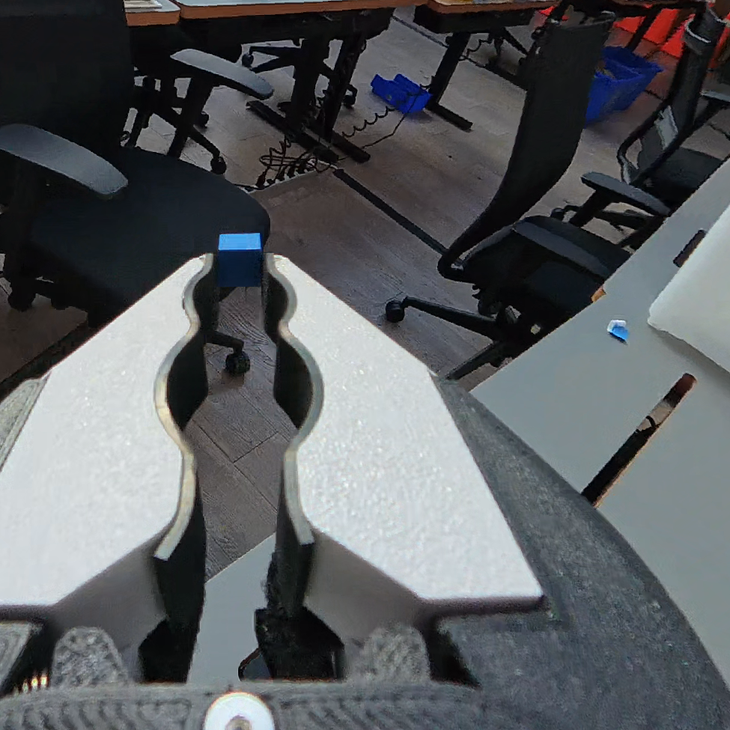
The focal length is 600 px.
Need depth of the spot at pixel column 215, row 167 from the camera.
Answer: 2.27 metres
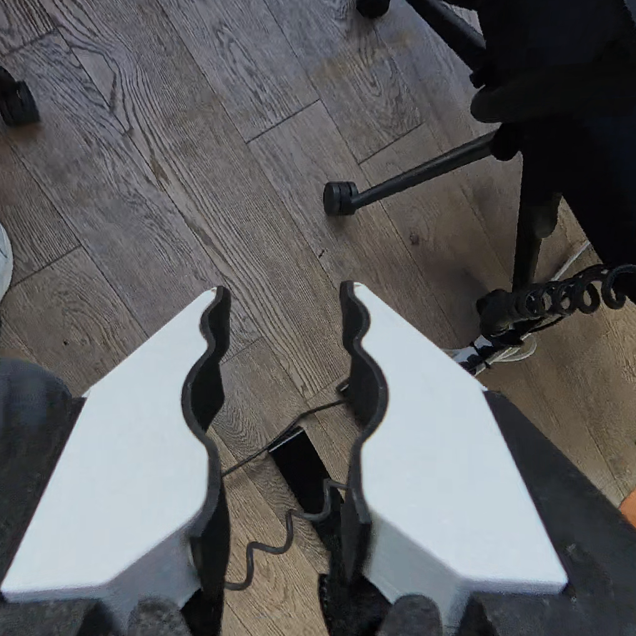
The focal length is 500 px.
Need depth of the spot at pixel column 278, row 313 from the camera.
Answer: 0.92 metres
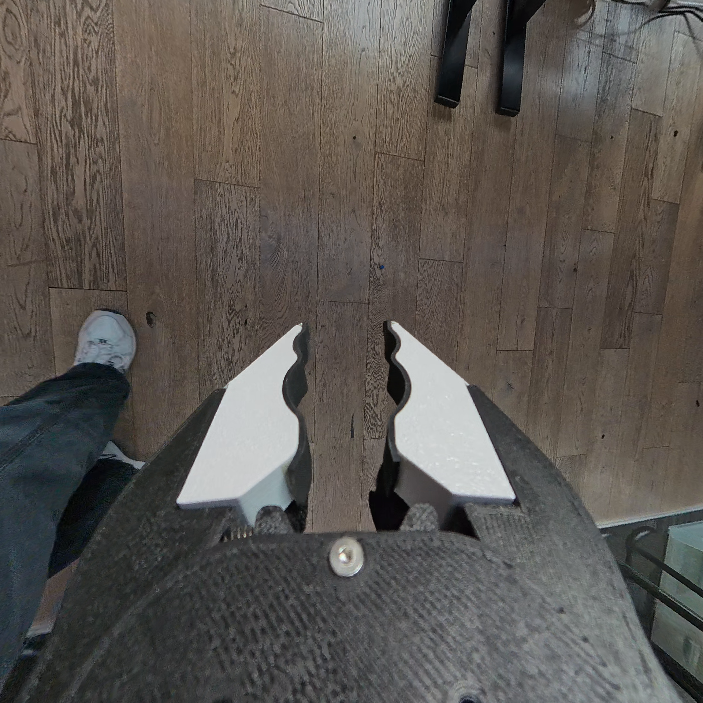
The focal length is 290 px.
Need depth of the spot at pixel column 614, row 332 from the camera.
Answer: 1.21 metres
